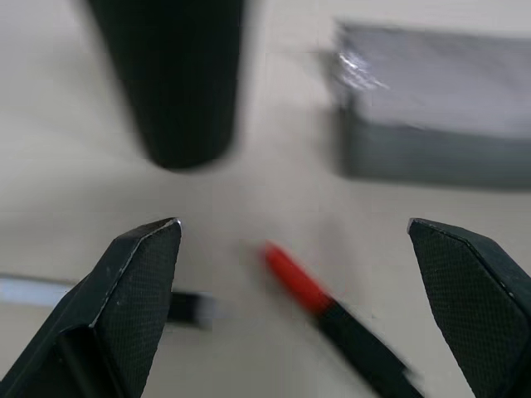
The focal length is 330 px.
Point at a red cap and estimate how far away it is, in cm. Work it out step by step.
Location: (304, 289)
Opposite edges: (264, 249), (324, 310)
Size in the image = sqrt((324 - 264)^2 + (310 - 249)^2) = 86 px
True size ≈ 3.7 cm
Depth = focal length * true size / size in the image = 330 * 3.7 / 86 = 14.2 cm
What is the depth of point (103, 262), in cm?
6.7
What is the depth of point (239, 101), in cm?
17.1
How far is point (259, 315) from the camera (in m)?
0.134
